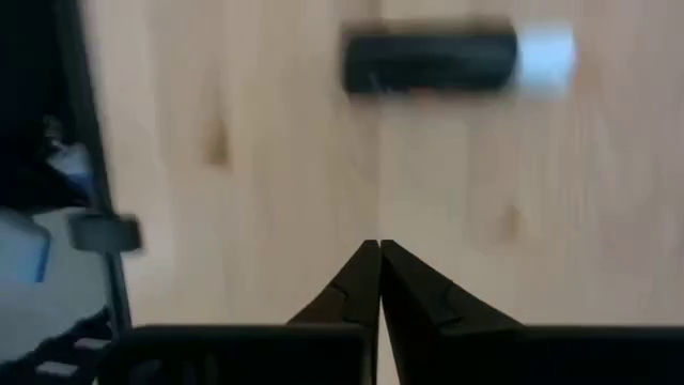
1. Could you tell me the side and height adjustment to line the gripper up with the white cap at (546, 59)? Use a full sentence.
Move 0.088 metres right and 0.058 metres up to align with the white cap at (546, 59).
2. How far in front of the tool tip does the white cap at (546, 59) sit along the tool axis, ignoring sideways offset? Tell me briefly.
Something like 0.083 metres.
